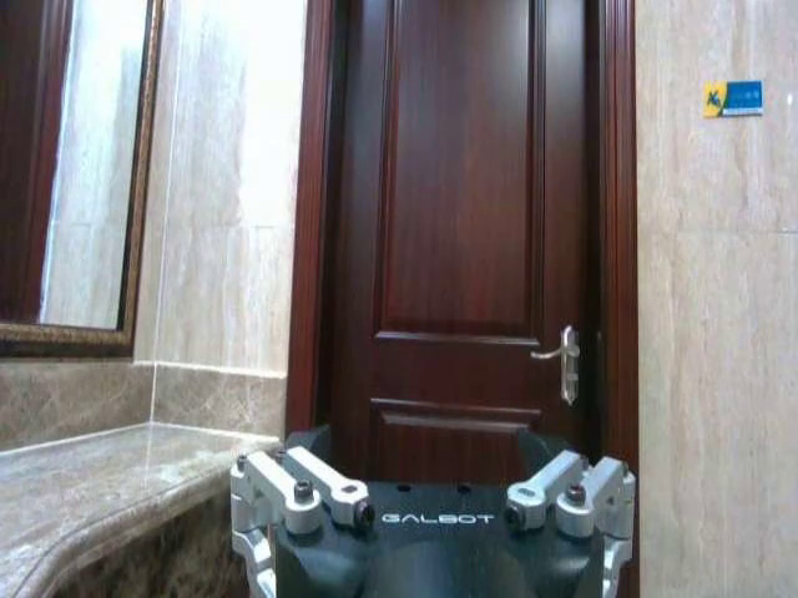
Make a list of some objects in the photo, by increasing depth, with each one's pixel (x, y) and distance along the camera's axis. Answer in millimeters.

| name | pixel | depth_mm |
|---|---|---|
| blue and yellow sign | [735, 97] | 988 |
| dark red wooden door | [461, 249] | 1138 |
| framed mirror | [77, 82] | 1230 |

